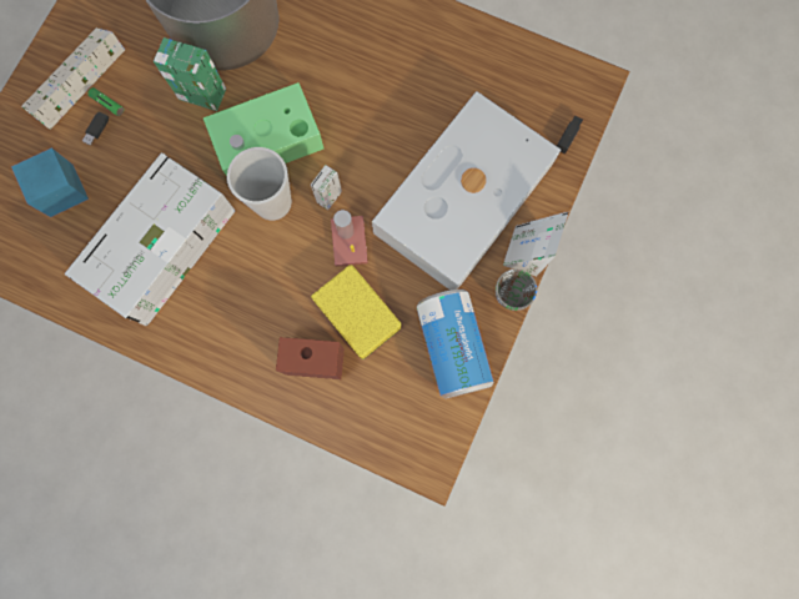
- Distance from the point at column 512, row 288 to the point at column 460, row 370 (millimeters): 146
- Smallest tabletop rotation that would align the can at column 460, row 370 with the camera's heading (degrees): 15
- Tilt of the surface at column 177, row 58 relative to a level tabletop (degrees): 0
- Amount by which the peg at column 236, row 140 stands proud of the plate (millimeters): 10
